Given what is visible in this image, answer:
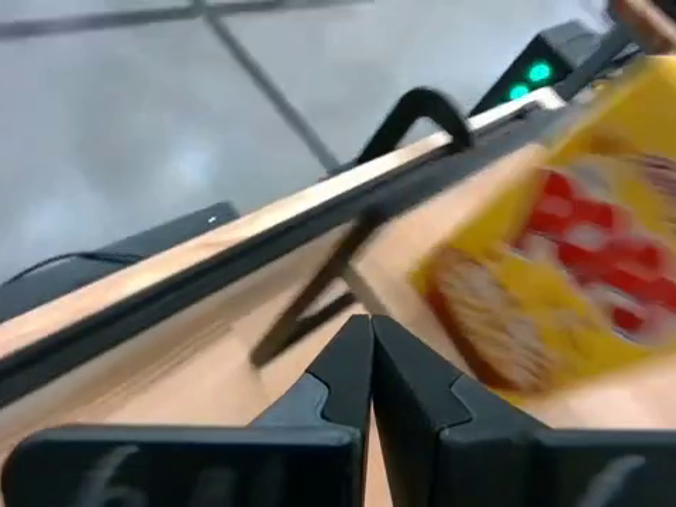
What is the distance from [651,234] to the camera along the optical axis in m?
0.132

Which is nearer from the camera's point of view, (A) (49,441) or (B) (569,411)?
(A) (49,441)

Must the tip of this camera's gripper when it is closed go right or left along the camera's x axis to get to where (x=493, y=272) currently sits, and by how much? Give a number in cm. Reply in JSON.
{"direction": "right", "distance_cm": 5.0}

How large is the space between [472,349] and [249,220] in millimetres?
221

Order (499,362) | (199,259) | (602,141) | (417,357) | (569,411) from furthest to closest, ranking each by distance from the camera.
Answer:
(199,259) → (569,411) → (499,362) → (602,141) → (417,357)

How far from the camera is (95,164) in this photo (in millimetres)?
1274

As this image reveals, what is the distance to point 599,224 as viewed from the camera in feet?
0.462

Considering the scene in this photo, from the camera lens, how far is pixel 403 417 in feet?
0.245

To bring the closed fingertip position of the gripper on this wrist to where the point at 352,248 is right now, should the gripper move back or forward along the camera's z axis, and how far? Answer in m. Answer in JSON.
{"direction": "forward", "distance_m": 0.077}

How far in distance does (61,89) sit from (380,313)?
1.529m

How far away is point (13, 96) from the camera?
1.279 metres

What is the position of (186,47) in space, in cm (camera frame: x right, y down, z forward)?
(-55.6, -75.6, 166.3)

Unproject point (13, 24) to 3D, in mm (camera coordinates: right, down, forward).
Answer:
(-1018, -717, 1408)

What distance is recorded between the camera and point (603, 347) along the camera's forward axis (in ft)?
0.499

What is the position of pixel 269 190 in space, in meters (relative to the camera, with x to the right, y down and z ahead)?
(-0.221, -0.201, 1.471)

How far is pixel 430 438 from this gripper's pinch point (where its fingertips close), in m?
0.048

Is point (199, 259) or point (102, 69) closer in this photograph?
point (199, 259)

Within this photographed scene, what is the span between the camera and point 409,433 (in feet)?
0.237

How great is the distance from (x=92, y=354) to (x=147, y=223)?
105.6 cm

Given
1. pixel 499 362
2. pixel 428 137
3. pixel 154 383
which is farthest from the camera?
pixel 428 137

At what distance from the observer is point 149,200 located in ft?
4.214

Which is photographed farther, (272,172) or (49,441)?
(272,172)

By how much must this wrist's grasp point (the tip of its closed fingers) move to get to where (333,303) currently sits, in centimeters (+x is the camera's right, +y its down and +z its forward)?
(-1.3, 2.0, 25.3)

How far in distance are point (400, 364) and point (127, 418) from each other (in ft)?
0.793

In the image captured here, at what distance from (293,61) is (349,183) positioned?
1.633 m

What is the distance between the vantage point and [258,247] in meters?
0.359

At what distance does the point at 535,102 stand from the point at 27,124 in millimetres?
1306
